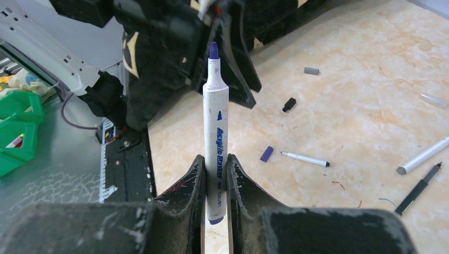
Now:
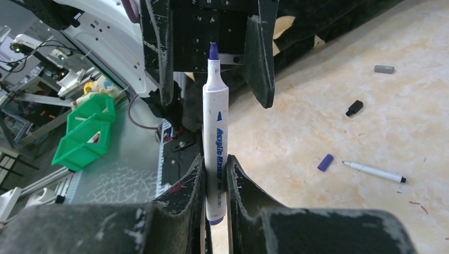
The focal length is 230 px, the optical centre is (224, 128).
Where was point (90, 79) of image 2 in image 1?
[5, 72]
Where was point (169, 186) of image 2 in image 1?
[114, 188]
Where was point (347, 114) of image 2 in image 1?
[283, 109]
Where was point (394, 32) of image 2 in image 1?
[318, 39]
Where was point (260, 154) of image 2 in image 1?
hidden
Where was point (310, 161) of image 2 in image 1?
[253, 153]
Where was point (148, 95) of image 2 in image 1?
[85, 92]
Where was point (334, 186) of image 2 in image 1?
[274, 174]
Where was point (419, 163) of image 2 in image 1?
[338, 150]
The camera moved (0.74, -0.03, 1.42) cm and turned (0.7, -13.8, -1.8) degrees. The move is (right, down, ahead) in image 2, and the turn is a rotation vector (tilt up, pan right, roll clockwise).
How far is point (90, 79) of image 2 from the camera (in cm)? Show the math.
Match in image 1: (5, 72)
Lens distortion: small
With the camera's turn undone = (5, 72) rotated by (-0.7, 13.8, 1.8) degrees = (94, 79)
Shift in x = 94 - 90 = 4 px, too small to triangulate
Depth ≈ 126.9 cm
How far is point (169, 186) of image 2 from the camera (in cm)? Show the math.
Match in image 1: (114, 188)
Lens distortion: small
With the camera's turn undone = (114, 188) rotated by (-0.7, 13.8, 1.8) degrees = (174, 184)
Shift in x = 174 - 169 = 5 px, too small to triangulate
Depth ≈ 53.5 cm
